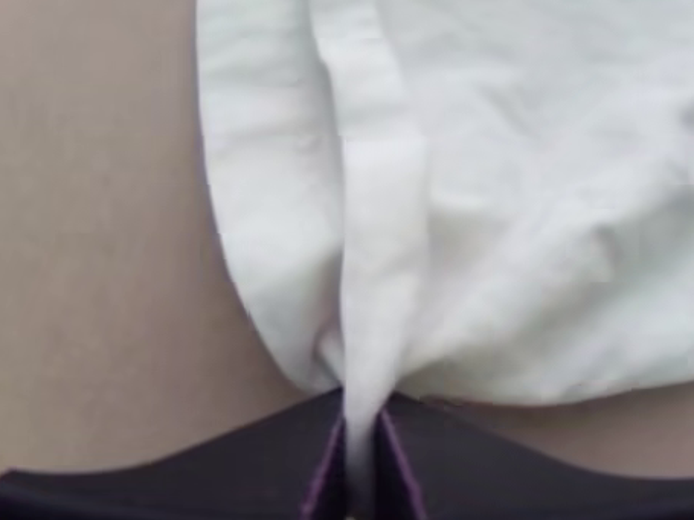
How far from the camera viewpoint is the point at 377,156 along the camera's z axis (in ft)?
0.397

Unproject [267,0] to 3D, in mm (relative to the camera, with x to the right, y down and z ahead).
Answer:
(-23, -75, 138)

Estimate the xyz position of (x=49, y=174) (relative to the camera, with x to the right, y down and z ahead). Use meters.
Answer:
(-0.085, -0.024, 0.132)

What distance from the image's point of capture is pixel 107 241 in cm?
13.2

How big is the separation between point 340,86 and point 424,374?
0.236ft

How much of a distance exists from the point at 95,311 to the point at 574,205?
0.131 metres

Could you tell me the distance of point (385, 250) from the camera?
0.115 metres

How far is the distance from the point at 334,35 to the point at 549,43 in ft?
0.216

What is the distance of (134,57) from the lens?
136 mm

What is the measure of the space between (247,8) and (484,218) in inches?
3.50

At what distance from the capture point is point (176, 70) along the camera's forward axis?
136 mm

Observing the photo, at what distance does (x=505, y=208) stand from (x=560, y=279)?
0.023 m

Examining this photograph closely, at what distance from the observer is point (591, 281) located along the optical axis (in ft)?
0.421

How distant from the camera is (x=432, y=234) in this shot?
0.407 feet

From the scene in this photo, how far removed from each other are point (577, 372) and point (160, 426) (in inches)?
4.36

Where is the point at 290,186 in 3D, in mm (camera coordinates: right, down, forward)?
(-13, -17, 124)

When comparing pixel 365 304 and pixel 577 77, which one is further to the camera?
pixel 577 77

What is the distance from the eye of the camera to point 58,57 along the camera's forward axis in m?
0.134

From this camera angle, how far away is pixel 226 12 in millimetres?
137
